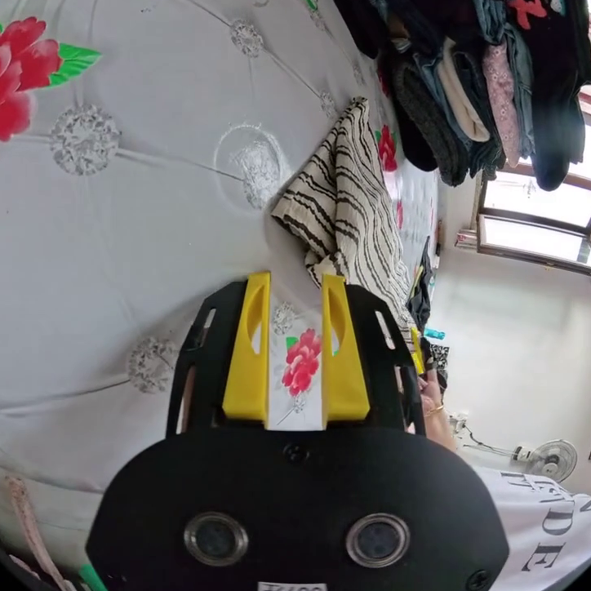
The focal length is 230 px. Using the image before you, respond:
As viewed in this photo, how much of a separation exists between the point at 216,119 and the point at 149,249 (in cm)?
8.1

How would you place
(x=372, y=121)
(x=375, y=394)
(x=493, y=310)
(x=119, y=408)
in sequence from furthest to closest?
(x=493, y=310), (x=372, y=121), (x=119, y=408), (x=375, y=394)

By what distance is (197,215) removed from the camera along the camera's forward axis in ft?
0.364

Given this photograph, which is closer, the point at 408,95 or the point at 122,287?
the point at 122,287

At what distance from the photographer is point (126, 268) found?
87 millimetres

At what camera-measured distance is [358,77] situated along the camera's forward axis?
0.215m

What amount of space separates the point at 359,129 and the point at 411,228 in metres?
0.488

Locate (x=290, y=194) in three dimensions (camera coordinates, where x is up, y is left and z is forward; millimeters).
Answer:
(74, 4, 158)

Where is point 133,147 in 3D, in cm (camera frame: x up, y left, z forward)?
(6.4, 7.4, 7.4)

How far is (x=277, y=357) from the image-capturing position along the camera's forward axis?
19.5 cm

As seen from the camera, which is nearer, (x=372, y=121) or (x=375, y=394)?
(x=375, y=394)

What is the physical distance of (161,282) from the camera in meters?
0.103

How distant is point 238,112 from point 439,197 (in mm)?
1996

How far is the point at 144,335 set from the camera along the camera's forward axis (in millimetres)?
99

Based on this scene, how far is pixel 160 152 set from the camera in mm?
85

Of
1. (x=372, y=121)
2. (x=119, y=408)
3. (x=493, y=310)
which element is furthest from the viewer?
(x=493, y=310)

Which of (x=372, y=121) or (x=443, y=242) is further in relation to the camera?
(x=443, y=242)

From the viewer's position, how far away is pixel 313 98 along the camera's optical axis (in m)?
0.158

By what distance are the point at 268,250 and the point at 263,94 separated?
0.112 metres

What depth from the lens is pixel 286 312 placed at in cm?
19.2

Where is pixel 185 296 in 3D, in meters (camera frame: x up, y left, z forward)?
(-0.001, 0.059, 0.116)

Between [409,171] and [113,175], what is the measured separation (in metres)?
0.649

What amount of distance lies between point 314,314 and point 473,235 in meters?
2.066
